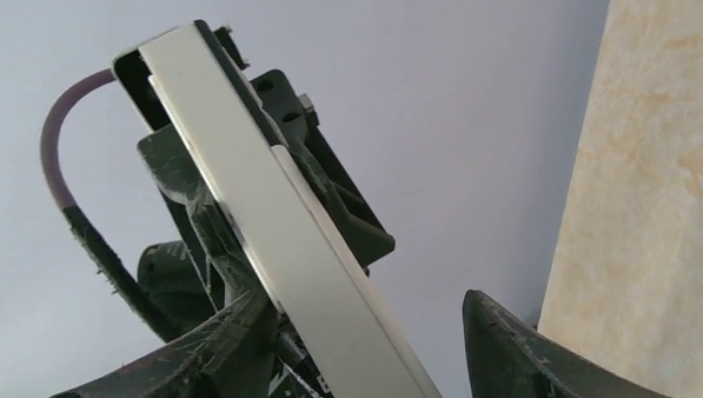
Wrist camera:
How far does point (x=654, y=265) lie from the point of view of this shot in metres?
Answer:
Roughly 0.458 meters.
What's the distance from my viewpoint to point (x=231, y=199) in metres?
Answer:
I'd say 0.134 meters.
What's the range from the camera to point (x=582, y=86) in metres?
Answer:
It's roughly 0.669 meters from the lens.
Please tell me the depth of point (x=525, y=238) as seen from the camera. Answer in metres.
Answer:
Somewhere near 0.707 meters.
